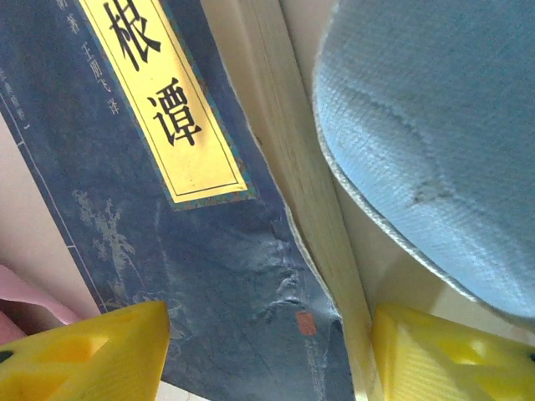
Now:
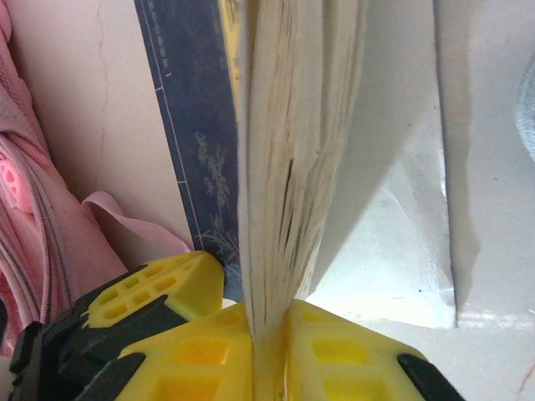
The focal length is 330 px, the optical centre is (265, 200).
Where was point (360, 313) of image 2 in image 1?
hidden
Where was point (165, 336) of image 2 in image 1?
on the gripper
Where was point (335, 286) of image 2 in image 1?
hidden
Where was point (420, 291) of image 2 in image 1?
hidden
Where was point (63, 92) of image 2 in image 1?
out of view
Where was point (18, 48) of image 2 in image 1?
out of view
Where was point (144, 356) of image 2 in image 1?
on the gripper
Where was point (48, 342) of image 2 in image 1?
out of view
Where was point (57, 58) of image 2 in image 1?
out of view
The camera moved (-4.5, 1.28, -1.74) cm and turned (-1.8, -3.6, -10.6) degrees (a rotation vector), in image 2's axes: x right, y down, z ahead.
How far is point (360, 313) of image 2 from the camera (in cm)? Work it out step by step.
Match in image 1: hidden, so can't triangulate
Depth ≈ 14.7 cm
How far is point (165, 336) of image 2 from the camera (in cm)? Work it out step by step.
Match in image 1: it moves with the camera, so can't triangulate
Depth ≈ 7.1 cm
